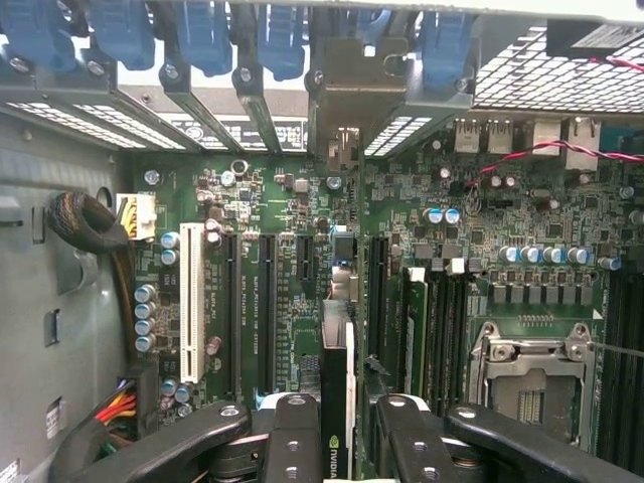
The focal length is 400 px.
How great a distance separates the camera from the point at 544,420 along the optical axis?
9.25 inches

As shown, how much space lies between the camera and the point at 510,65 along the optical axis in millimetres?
135

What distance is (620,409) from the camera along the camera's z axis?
0.777ft

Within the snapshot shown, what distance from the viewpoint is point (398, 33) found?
0.106m

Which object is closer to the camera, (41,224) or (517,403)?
(41,224)

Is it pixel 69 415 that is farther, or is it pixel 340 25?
pixel 69 415

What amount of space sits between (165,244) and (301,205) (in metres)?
0.077

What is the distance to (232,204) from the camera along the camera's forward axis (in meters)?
0.220

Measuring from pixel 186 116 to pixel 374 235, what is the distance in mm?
120

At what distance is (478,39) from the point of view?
0.110 m

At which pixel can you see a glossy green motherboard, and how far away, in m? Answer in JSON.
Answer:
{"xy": [291, 302], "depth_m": 0.225}

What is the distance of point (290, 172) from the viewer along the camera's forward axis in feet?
0.724

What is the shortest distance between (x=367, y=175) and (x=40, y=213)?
6.09 inches

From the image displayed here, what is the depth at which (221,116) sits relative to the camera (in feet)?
0.474

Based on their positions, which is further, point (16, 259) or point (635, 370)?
point (635, 370)

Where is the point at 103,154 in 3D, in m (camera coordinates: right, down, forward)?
(-0.110, -0.046, 0.199)

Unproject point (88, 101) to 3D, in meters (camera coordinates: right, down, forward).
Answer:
(-0.070, -0.043, 0.117)

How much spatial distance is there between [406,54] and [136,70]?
0.242 ft
